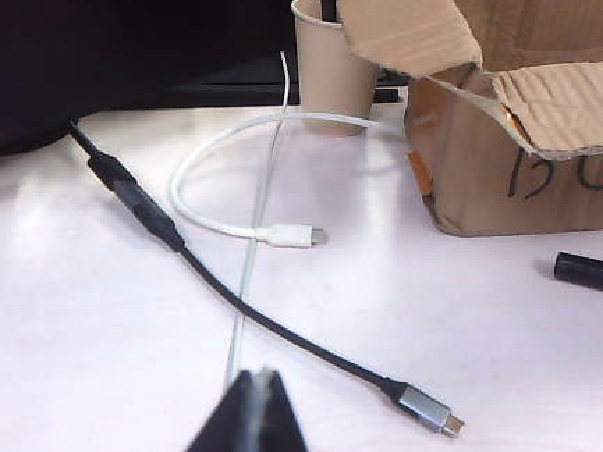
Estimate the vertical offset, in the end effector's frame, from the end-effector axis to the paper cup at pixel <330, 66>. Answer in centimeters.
Down 9 centimetres

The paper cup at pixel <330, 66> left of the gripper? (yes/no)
No

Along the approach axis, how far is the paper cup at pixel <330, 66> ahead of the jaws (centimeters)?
35 centimetres

